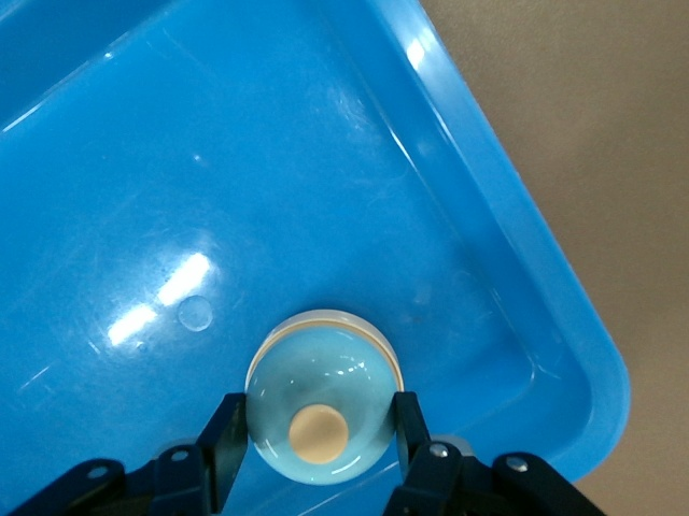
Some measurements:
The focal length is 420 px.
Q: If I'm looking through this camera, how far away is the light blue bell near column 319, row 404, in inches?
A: 5.4 inches
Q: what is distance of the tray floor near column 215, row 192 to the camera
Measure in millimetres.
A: 174 millimetres
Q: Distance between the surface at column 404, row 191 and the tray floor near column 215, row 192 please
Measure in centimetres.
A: 7.9 centimetres
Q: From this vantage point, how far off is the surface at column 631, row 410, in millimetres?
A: 189 millimetres
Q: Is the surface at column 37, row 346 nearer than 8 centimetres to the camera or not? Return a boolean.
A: False
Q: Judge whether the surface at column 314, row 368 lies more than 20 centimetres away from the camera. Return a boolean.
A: False
